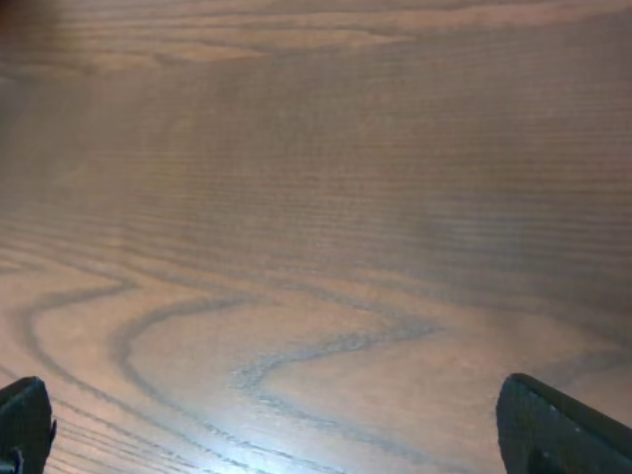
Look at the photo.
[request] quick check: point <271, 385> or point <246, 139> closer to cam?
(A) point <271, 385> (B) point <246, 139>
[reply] A
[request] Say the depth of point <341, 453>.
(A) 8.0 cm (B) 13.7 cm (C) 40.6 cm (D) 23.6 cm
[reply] D
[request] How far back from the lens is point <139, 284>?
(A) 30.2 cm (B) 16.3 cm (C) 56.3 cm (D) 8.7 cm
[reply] A
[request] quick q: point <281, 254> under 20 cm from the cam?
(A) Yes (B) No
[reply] B
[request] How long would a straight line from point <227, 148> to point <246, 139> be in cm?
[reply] 1.4 cm
